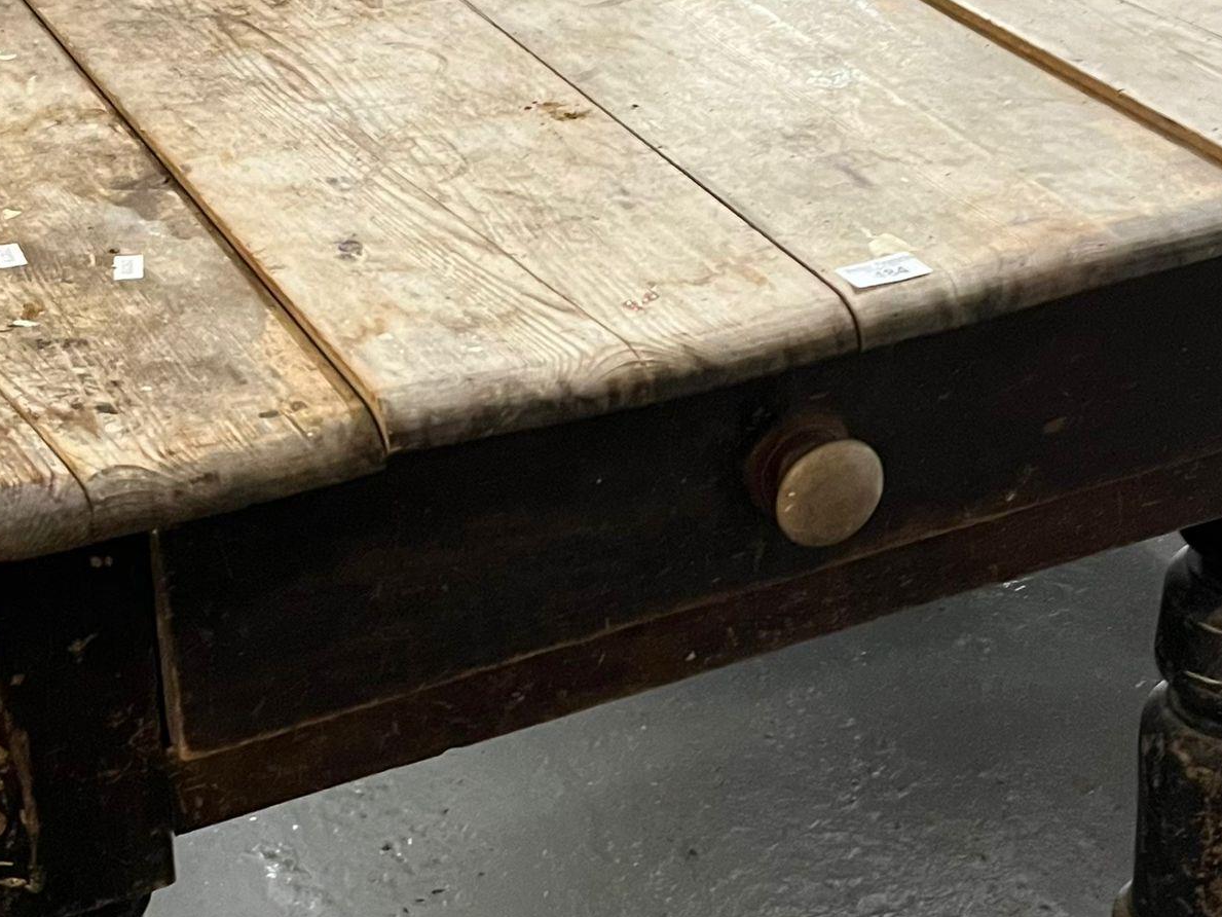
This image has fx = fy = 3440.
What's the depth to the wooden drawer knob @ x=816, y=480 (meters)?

1.88 m

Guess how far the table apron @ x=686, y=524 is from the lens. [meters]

1.92 m

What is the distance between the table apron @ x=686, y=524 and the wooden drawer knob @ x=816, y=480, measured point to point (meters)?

0.08 m

